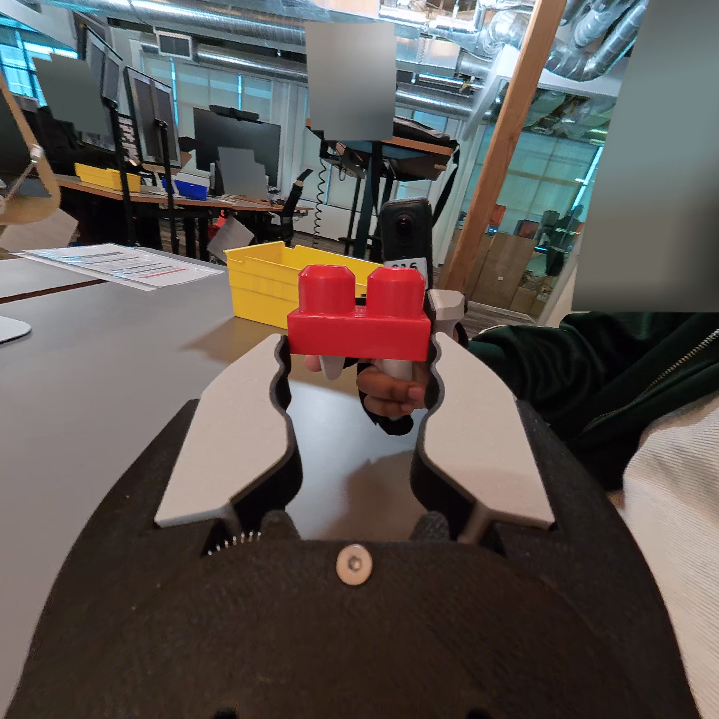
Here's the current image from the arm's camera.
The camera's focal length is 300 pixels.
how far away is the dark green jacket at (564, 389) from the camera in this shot 34.1 cm
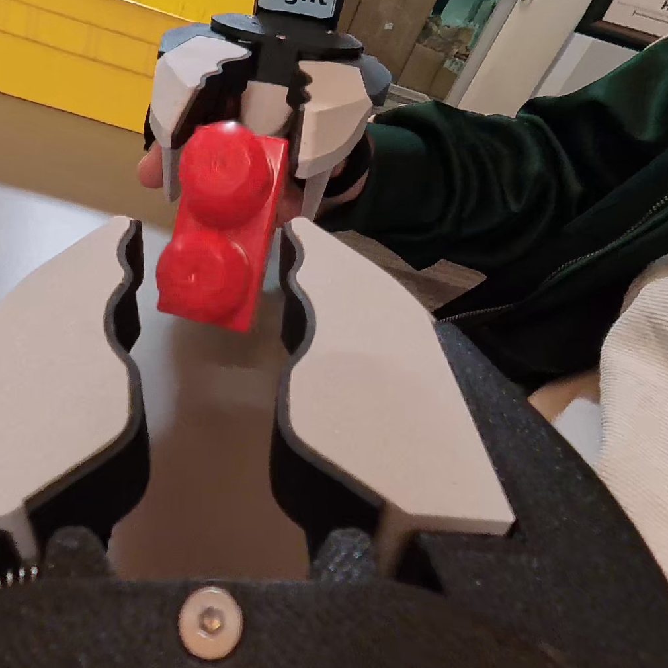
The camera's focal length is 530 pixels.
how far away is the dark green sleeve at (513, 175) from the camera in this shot 39.0 cm
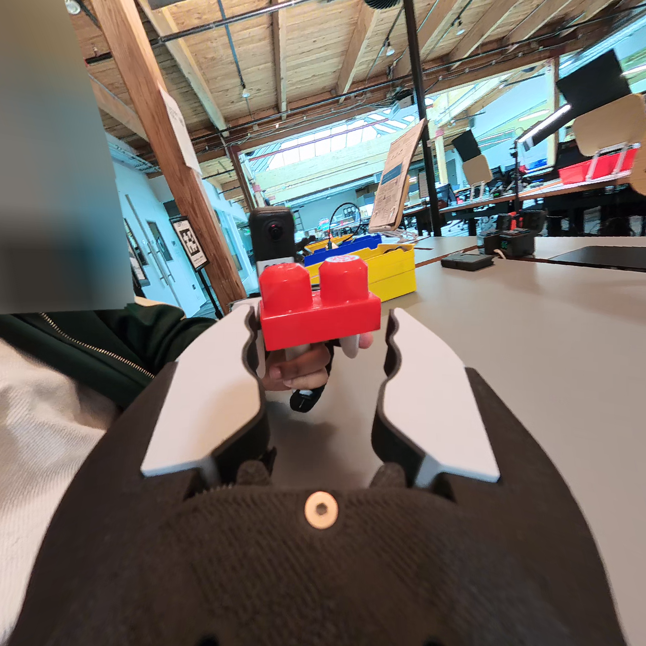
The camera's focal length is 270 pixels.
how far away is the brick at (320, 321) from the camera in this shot 14.2 cm
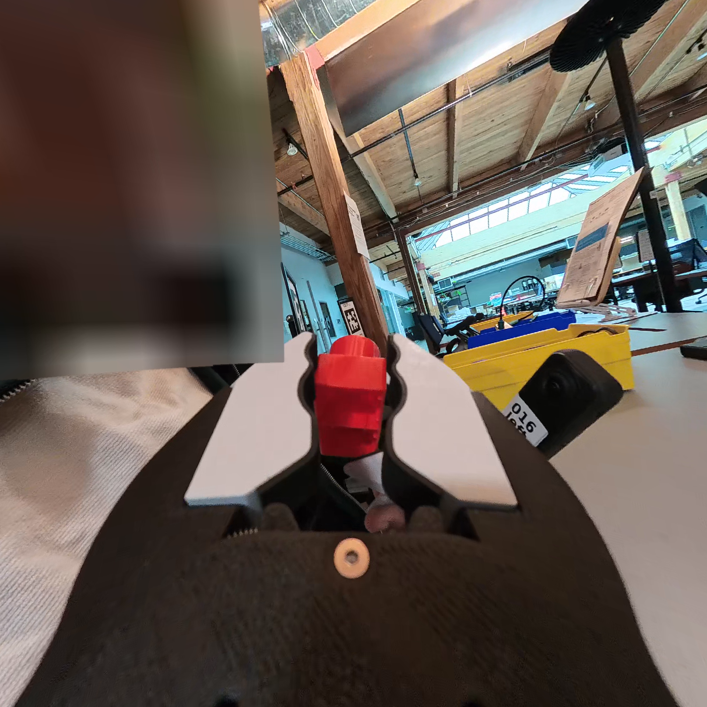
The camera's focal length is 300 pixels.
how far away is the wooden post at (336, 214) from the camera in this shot 198.5 cm
